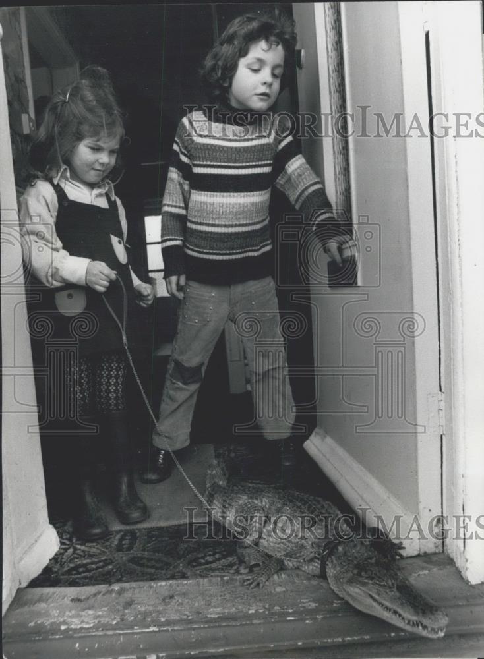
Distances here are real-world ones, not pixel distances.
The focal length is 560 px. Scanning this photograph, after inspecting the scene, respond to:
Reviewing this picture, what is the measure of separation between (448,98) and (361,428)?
3.30 feet

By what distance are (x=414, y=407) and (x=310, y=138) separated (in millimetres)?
831

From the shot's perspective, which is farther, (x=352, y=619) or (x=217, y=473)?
(x=217, y=473)

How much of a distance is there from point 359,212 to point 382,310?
0.30 meters

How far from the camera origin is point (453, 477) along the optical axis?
1612 millimetres

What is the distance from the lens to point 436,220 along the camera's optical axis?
1.57 m

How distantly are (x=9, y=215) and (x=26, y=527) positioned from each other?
0.91m

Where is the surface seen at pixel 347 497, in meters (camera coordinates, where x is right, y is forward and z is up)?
(0.35, 1.88, -0.56)

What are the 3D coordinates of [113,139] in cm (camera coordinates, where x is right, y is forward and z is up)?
(-36, 157, 53)

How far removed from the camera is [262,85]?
1.53 metres

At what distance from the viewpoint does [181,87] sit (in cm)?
153

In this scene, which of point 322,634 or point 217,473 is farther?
point 217,473

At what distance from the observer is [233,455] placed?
5.69 ft

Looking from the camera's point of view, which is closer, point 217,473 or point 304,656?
point 304,656

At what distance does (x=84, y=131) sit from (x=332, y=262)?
802mm

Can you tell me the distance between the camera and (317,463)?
185 cm

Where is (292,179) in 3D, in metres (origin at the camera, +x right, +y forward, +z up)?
(0.14, 1.61, 0.43)

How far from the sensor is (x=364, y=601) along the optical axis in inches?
57.8

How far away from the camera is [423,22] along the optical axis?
151cm

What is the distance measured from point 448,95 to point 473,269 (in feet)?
1.51

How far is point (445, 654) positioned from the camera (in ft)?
4.74
